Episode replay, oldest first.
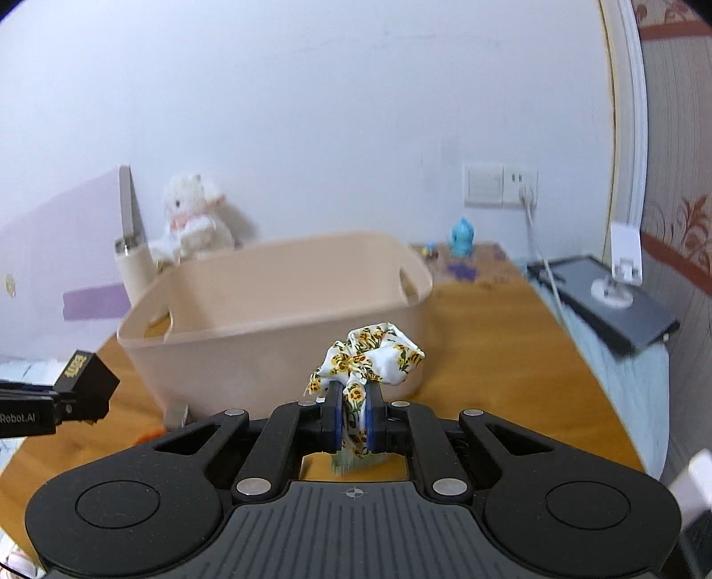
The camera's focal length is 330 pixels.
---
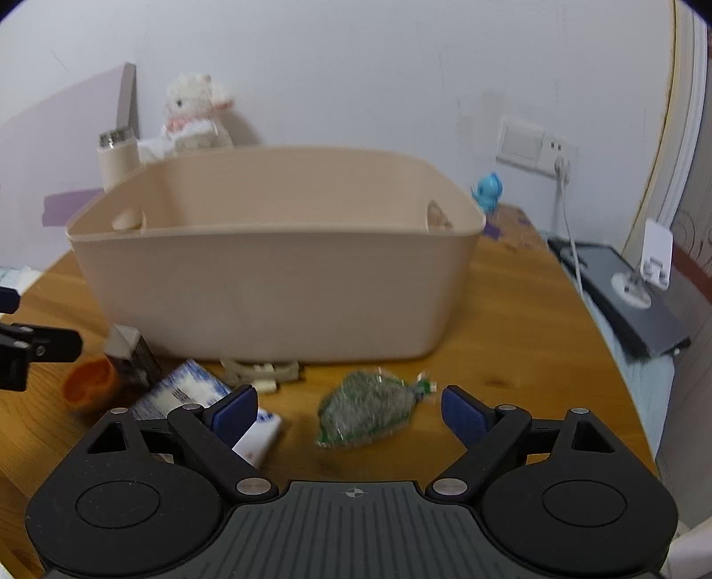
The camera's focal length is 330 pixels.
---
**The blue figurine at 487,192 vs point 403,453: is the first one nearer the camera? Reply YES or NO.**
NO

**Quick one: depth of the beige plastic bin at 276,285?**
7.2 inches

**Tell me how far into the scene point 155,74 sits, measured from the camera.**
18.8 inches

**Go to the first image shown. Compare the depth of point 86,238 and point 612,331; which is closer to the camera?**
point 612,331

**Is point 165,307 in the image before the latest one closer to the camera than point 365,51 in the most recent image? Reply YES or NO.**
YES

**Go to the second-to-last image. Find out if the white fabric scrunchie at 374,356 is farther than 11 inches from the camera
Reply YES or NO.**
NO

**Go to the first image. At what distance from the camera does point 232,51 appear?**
19.5 inches

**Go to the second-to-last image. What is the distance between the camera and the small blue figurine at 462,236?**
23.6 inches

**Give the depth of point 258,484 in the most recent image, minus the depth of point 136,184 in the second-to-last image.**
-23.4 inches

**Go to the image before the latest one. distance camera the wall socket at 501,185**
24.3 inches

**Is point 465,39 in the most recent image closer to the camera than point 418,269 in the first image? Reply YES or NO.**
NO

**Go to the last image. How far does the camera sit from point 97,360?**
7.2 inches

